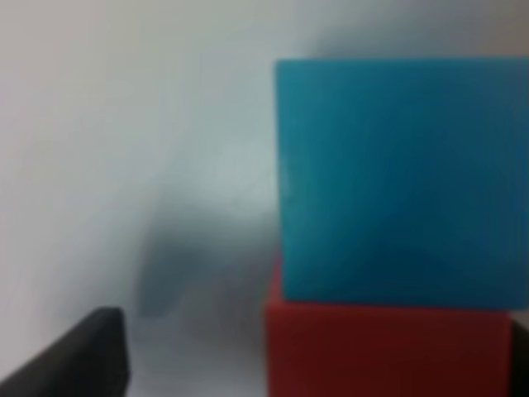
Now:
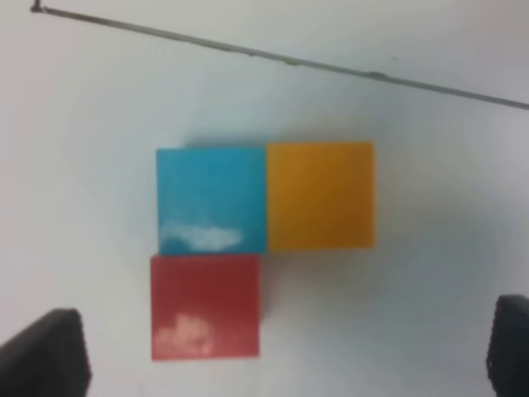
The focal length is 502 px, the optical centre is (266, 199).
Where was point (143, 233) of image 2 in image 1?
[207, 216]
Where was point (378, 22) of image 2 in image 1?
out of view
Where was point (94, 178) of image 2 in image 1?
[117, 112]
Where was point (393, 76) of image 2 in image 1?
out of view
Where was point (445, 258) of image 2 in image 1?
out of view
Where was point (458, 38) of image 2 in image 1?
out of view
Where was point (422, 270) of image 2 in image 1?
out of view
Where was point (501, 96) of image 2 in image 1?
out of view
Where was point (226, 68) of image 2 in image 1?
out of view
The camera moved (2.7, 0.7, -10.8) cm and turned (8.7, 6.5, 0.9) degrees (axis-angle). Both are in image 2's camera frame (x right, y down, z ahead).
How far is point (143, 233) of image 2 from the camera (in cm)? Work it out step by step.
In image 1: (207, 216)
Lens distortion: small
Without the rotation = (207, 216) rotated by (-8.7, -6.5, -0.9) degrees = (147, 296)
Shift in y = 296 - 233 = 63 px
Pixels from centre = 296 - 199 = 97 px
Depth = (focal length * move down - pixels from centre * move ahead) / shift = (502 * 0.7 - 97 * (-10.8)) / 63 = (351.4 - (-1047.6)) / 63 = 1399 / 63 = 22.2 cm
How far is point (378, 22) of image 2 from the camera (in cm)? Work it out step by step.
In image 1: out of view, so can't triangulate
Depth ~ 21.6 cm
